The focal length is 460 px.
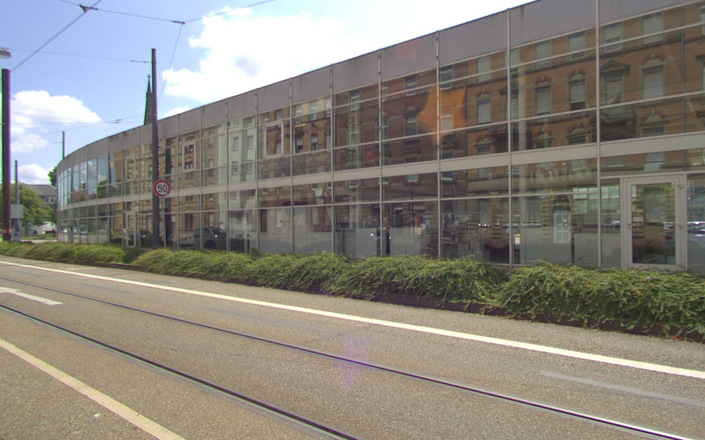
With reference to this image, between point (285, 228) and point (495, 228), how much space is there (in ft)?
46.6

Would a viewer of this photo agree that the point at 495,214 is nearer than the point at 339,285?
No

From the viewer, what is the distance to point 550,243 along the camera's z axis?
12.9m

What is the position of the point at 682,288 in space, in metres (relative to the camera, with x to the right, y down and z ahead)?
(4.56, 0.92, 6.49)

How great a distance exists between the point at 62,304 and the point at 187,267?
503 cm

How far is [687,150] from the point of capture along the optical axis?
10233mm

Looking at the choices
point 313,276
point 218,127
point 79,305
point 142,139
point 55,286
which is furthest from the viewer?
point 142,139

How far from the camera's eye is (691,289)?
641cm

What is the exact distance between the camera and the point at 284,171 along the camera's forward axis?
1864cm

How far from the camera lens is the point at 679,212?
1029 centimetres

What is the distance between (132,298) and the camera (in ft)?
31.4

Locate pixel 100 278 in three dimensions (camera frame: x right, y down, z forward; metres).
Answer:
(-7.67, 1.72, 13.92)

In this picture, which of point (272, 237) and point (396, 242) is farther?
point (272, 237)

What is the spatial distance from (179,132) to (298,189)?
865cm

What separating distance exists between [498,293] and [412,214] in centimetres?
2542

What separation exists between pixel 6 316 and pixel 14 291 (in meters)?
4.05

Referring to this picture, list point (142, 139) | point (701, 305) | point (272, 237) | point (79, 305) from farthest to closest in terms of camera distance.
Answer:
1. point (142, 139)
2. point (272, 237)
3. point (79, 305)
4. point (701, 305)

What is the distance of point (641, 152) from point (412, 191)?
10.7m

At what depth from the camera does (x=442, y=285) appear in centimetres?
854

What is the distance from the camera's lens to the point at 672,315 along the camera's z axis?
624cm

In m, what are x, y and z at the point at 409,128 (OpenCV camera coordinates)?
(2.53, -3.99, 20.71)

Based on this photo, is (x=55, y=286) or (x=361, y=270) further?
(x=55, y=286)

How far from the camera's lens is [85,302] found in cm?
939
